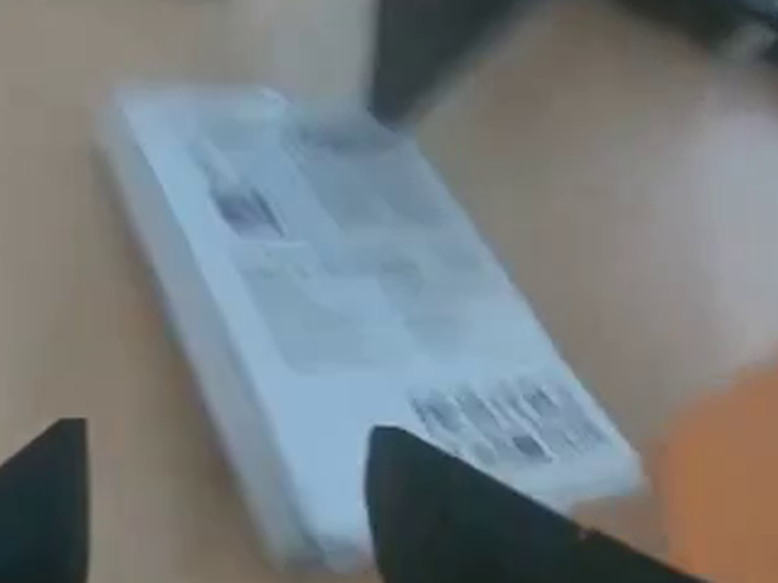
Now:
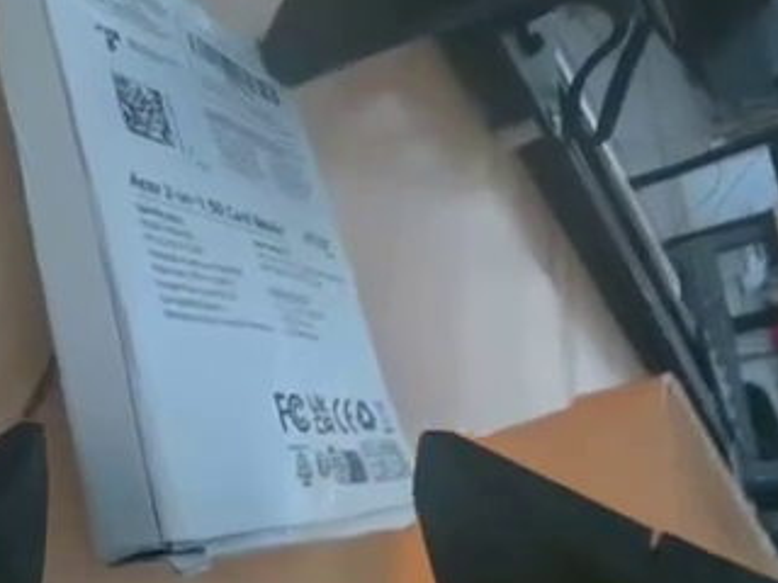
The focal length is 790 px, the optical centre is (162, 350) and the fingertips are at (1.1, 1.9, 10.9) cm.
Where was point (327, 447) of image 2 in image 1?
[487, 438]
